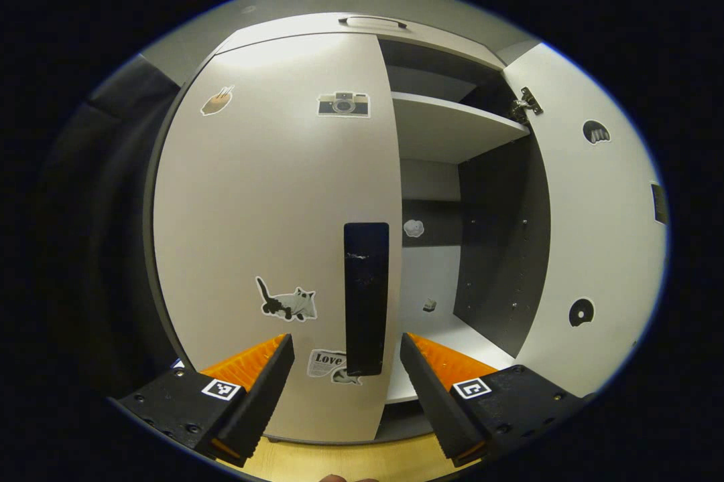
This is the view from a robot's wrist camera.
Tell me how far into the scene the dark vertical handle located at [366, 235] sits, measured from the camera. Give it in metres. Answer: About 0.132 metres.
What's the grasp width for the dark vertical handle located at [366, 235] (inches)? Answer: I'd put it at 1.1 inches.
